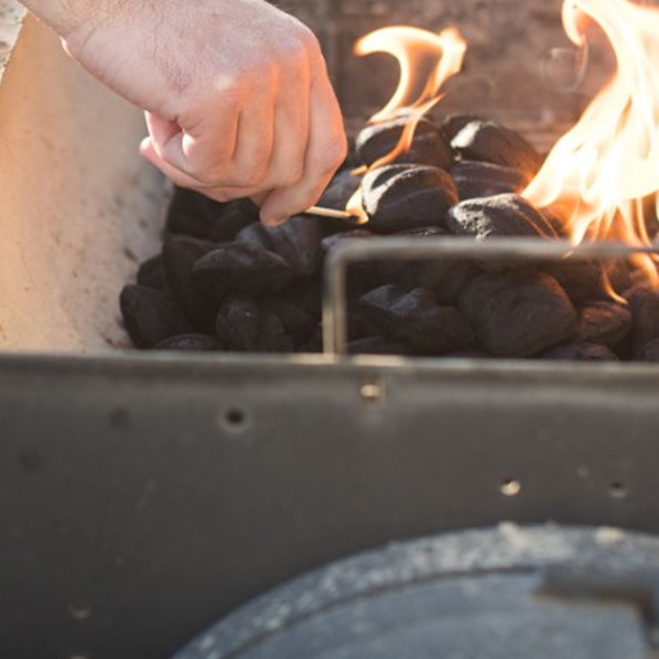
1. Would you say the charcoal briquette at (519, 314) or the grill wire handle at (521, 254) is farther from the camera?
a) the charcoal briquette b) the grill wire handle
a)
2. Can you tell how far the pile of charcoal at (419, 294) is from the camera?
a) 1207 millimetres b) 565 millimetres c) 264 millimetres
a)
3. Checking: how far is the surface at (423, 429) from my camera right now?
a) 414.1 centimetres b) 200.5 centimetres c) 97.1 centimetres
c)
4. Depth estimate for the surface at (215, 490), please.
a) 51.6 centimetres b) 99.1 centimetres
b)
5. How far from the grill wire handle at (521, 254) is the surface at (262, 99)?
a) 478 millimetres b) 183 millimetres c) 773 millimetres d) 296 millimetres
b)
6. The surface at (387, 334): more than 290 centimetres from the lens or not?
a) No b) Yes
a)
